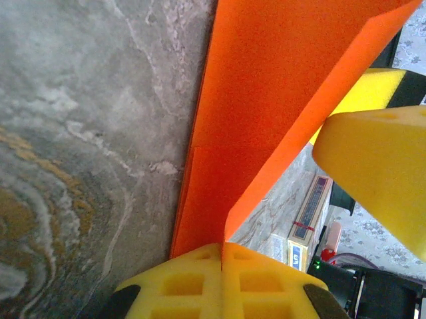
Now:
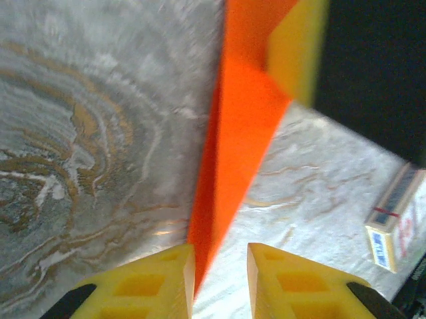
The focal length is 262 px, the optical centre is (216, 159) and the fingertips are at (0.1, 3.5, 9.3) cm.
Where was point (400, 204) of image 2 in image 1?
[314, 218]
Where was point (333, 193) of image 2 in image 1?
[273, 220]
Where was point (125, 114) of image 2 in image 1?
[83, 187]
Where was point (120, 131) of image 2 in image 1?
[75, 216]
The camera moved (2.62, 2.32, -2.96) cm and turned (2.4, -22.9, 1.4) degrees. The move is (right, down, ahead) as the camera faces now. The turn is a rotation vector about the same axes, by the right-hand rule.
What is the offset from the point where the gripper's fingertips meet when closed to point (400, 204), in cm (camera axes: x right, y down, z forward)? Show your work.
In image 1: (314, 218)
Lens distortion: small
Without the rotation = (314, 218) rotated by (-2.4, 22.9, -1.4) degrees = (469, 244)
Disparity in x = 469 - 400 = 69 px
Pixels from centre = 469 - 216 = 253 px
Depth = (focal length · move right - pixels from centre · move ahead) / disparity = (262 · 2.62 - 253 · (-2.96)) / 69 = (686.44 - (-748.88)) / 69 = 1435.32 / 69 = 20.8 cm
Right of the camera ≈ 14.8 cm
Down from the camera ≈ 3.6 cm
From the fingertips = (right, down, depth) - fingertips = (14.8, 3.6, 20.8) - (0.1, 3.5, 9.3) = (14.7, 0.1, 11.5) cm
Would the fingertips close on that exact spot? no
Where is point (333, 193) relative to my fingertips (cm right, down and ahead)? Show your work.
In image 1: (273, 220)
Lens distortion: small
Without the rotation = (273, 220) rotated by (-2.4, 22.9, -1.4) degrees = (404, 242)
Disparity in x = 404 - 333 = 71 px
Pixels from centre = 404 - 216 = 188 px
Depth = (focal length · move right - pixels from centre · move ahead) / disparity = (262 · 2.62 - 188 · (-2.96)) / 71 = (686.44 - (-556.48)) / 71 = 1242.92 / 71 = 17.5 cm
Right of the camera = (x - centre x) · depth / focal length = (333 - 216) · 17.5 / 262 = 7.8 cm
Down from the camera = (y - centre y) · depth / focal length = (193 - 159) · 17.5 / 262 = 2.3 cm
From the fingertips = (right, down, depth) - fingertips = (7.8, 2.3, 17.5) - (0.1, 3.5, 9.3) = (7.7, -1.2, 8.2) cm
Would the fingertips close on that exact spot? no
